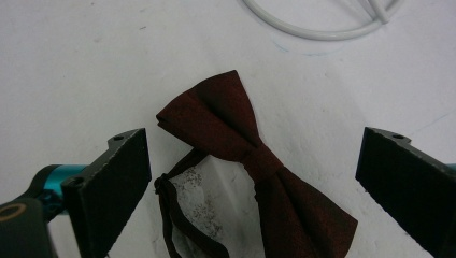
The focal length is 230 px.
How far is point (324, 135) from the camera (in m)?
0.145
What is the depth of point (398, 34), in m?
0.163
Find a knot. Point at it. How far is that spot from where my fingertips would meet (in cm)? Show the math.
Where the fingertips would meet: pixel (246, 146), depth ≈ 11.2 cm
Knot: pixel (260, 161), depth ≈ 12.3 cm
Ahead = object depth − fingertip depth = 12.3 − 11.2 = 1.1 cm
Right of the fingertips ≈ 0.9 cm
Down from the fingertips ≈ 0.9 cm
Straight-line distance = √(ahead² + right² + down²) = √(1.1² + 0.9² + 0.9²) = 1.7 cm
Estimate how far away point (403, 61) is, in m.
0.158
